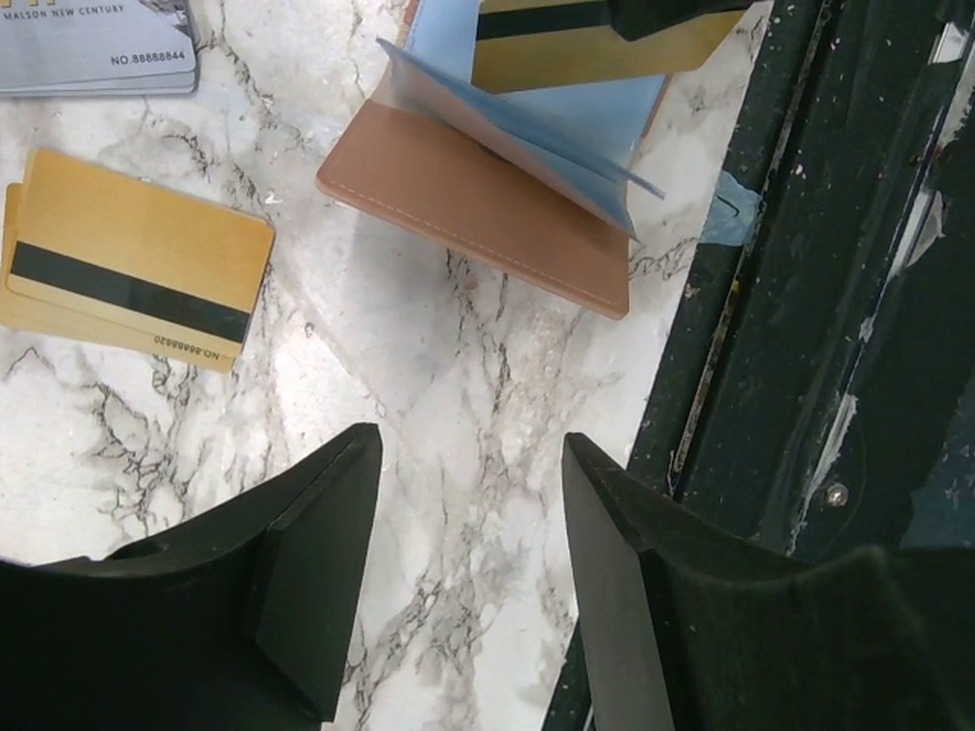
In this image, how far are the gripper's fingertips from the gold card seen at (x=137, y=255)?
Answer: about 16.1 cm
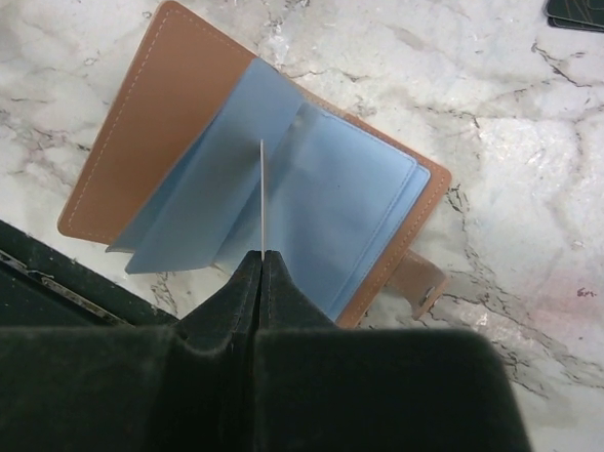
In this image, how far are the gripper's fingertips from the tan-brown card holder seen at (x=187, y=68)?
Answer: about 8.2 cm
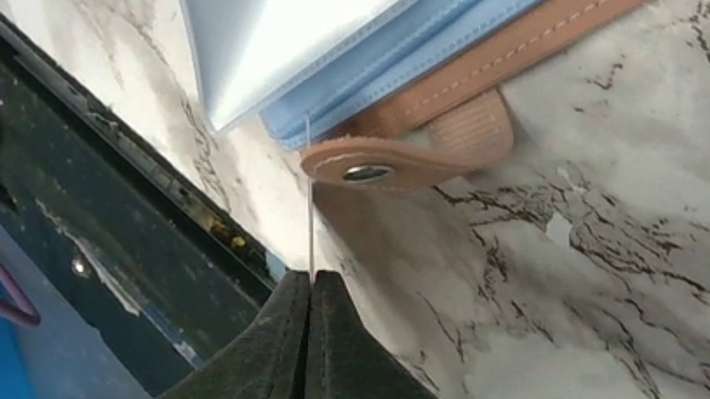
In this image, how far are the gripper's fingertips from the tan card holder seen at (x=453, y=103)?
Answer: about 4.8 cm
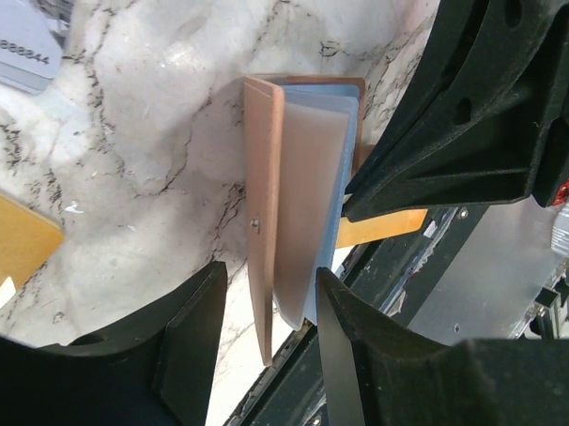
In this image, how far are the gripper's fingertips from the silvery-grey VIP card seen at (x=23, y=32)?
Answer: about 11.7 cm
